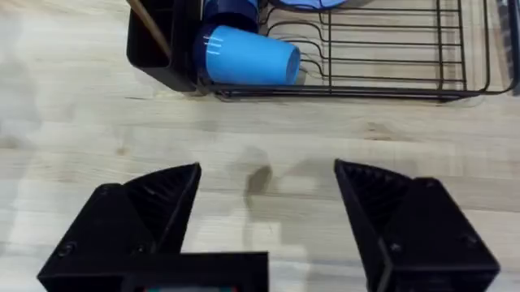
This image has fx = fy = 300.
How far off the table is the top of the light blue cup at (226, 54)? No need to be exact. 11 cm
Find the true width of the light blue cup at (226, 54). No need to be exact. 6 cm
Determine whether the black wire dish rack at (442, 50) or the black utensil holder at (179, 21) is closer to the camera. the black utensil holder
